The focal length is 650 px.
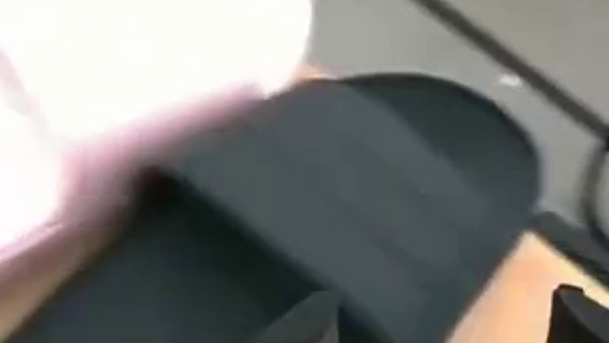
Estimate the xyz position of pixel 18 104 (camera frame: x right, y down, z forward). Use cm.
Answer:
(-7.9, -1.8, 19.2)

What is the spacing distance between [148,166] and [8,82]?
0.145ft

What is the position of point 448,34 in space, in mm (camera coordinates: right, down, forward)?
(388, -365, 1715)

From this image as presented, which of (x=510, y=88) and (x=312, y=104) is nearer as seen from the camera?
(x=312, y=104)

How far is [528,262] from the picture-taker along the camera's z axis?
0.795 feet

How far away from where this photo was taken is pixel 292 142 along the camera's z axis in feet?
0.655

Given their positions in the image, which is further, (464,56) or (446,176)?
(464,56)

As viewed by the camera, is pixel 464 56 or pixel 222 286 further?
pixel 464 56

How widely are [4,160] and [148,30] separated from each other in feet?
0.179

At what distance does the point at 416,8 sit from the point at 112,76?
1.654 meters

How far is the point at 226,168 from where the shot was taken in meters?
0.186

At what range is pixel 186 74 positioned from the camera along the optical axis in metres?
0.189

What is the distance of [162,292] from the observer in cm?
19.9

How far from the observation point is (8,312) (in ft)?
0.635

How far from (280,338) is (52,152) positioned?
5.04 inches

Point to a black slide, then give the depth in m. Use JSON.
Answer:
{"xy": [298, 246], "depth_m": 0.176}

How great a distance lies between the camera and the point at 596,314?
0.288ft

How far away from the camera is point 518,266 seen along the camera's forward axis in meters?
0.240
